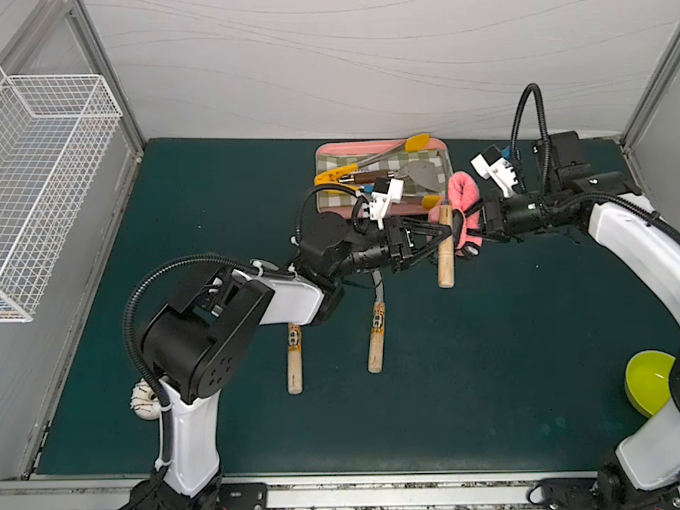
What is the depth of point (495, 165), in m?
0.801
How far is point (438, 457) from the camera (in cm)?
80.0
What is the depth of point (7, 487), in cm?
77.6
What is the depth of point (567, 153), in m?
0.710
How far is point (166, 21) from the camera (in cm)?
101.4
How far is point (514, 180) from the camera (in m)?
0.792
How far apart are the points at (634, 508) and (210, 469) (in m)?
0.557
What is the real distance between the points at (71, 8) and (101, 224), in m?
0.448
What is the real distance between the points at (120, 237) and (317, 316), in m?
0.566
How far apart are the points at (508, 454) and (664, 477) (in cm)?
24.8
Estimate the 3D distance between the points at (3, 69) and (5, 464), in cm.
60.1
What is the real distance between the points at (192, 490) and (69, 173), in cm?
42.8
